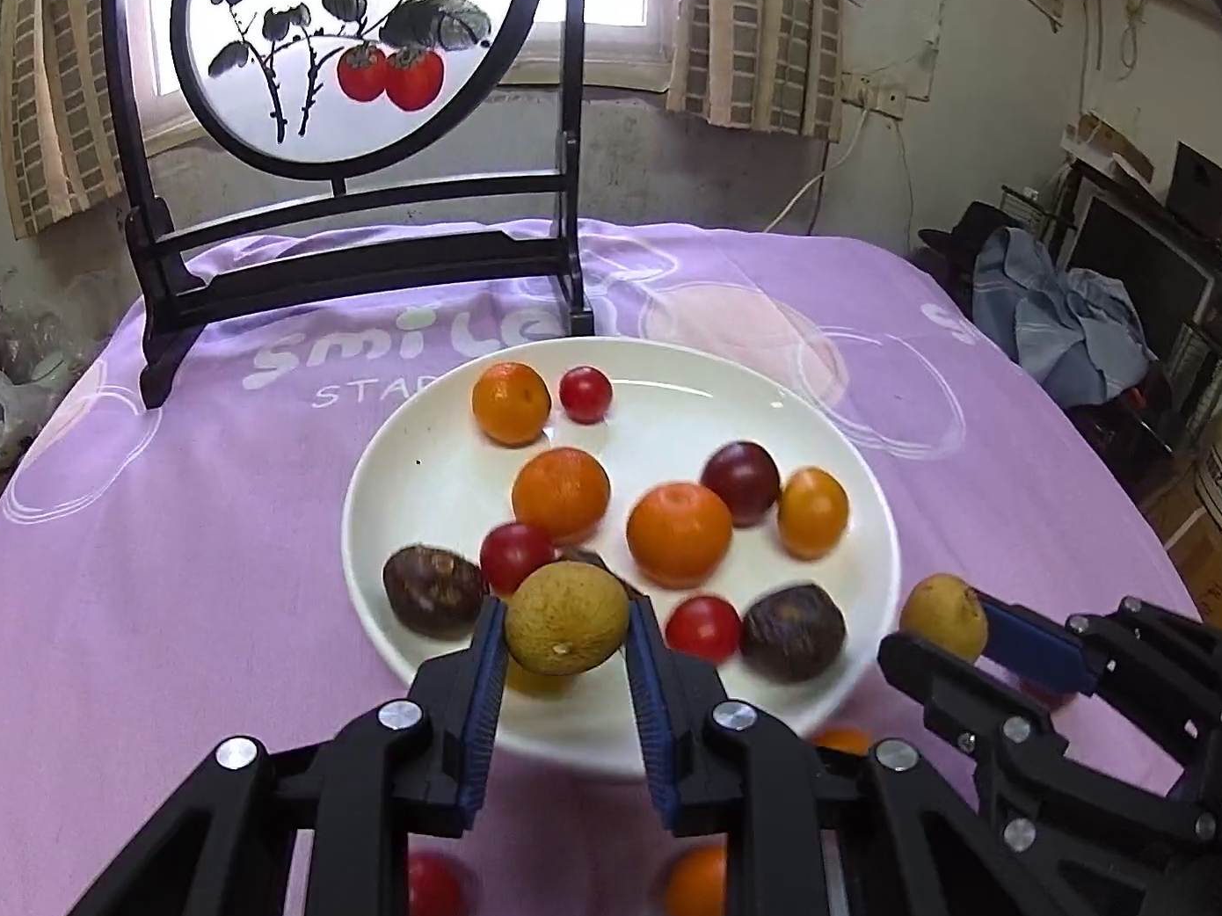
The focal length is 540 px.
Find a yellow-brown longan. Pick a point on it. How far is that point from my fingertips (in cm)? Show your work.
Where the fingertips would meet: pixel (563, 623), depth: about 13.1 cm
Yellow-brown longan: pixel (566, 630), depth: about 10.9 cm
Forward = object depth - fingertip depth = 10.9 - 13.1 = -2.2 cm
Right of the fingertips: about 0.1 cm
Down from the fingertips: about -0.4 cm
Straight-line distance = sqrt(forward^2 + right^2 + down^2) = sqrt((-2.2)^2 + 0.1^2 + (-0.4)^2) = 2.2 cm
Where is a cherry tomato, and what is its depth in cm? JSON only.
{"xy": [437, 892], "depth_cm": 13.4}
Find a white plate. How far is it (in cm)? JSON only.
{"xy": [415, 475], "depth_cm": 26.9}
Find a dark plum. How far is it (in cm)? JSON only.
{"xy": [742, 481], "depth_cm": 24.0}
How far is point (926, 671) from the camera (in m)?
0.107
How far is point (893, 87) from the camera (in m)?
0.776
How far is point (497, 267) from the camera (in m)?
0.393
